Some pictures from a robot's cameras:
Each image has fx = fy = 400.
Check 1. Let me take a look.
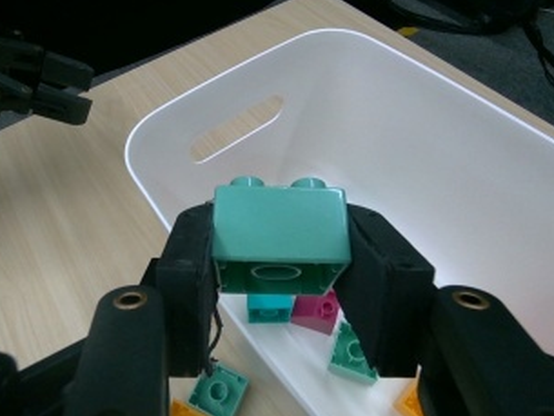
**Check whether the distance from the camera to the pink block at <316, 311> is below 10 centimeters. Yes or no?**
No

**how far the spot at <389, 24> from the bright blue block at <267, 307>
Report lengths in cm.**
158.5

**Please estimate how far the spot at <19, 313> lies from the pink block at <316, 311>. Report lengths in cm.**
24.0

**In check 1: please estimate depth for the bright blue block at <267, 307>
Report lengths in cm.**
27.9

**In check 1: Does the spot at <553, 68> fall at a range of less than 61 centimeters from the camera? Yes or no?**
No

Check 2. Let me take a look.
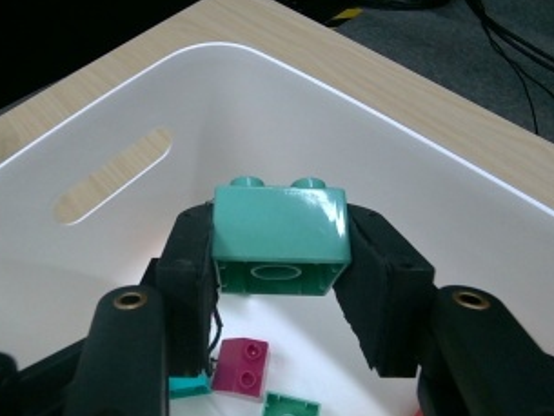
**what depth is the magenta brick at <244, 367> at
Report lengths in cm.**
23.0

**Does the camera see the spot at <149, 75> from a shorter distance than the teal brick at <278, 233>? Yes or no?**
No

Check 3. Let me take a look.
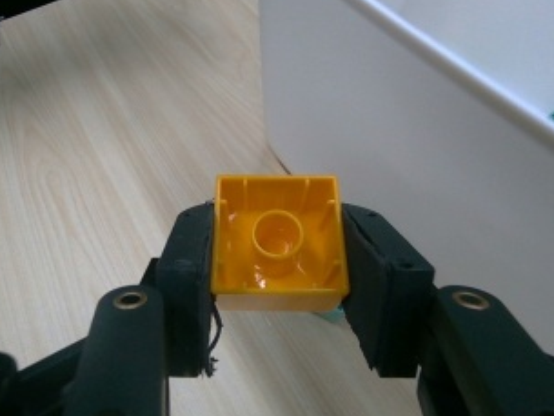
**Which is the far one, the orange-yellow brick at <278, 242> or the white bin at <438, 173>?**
white bin

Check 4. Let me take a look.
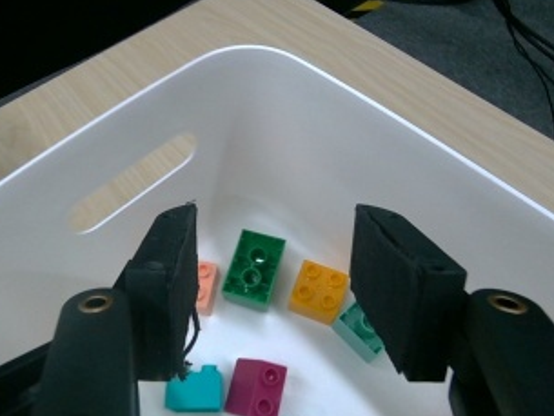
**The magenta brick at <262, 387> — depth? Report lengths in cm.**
22.0

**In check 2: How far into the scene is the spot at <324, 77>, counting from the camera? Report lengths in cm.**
41.6

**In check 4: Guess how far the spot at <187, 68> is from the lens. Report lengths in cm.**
18.7

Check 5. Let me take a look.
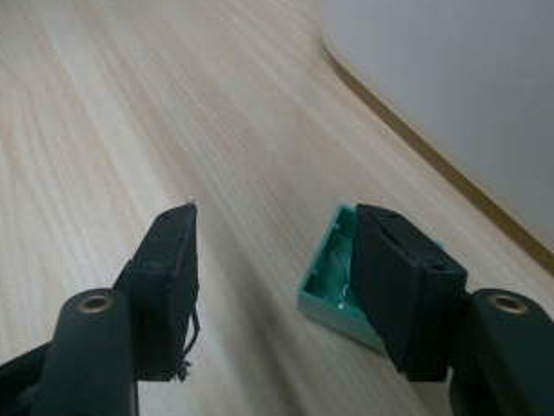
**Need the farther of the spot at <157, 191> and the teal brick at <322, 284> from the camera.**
spot at <157, 191>

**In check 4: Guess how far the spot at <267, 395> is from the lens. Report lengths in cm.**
21.8

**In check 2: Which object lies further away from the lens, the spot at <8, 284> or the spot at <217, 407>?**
spot at <217, 407>

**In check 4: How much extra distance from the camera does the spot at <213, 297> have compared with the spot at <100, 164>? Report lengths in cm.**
8.4

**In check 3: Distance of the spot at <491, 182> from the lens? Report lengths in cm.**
12.1

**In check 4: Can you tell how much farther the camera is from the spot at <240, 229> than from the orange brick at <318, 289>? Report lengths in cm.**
4.0

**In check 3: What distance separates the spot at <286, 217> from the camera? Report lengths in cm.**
9.7

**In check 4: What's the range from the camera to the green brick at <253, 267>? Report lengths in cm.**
26.2

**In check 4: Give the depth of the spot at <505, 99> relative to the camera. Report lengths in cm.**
126.7

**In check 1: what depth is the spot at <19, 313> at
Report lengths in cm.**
30.4

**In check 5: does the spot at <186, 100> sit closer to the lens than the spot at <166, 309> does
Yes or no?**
No

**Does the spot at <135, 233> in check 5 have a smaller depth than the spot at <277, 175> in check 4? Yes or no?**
Yes

